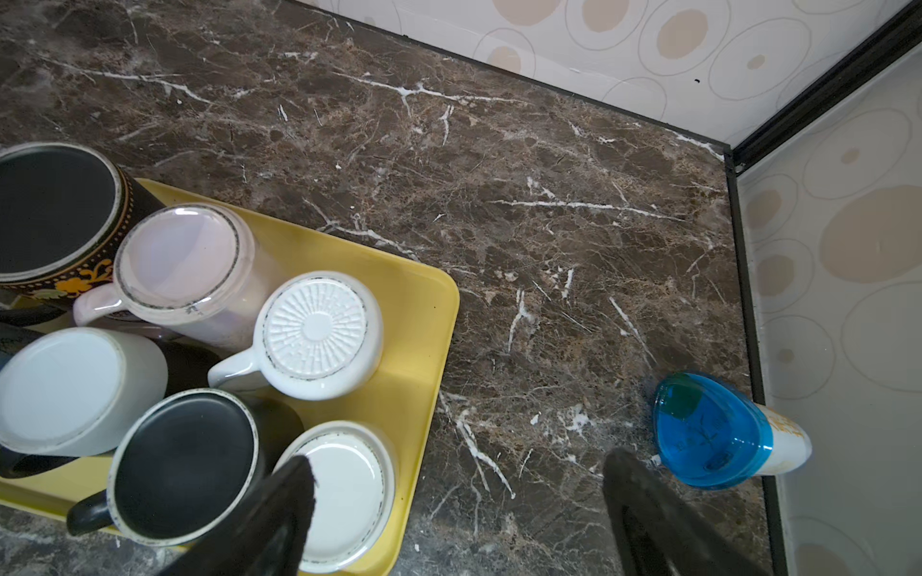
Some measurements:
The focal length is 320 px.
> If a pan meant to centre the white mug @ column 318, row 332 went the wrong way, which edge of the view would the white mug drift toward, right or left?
Left.
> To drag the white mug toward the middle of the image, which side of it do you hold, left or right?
Right.
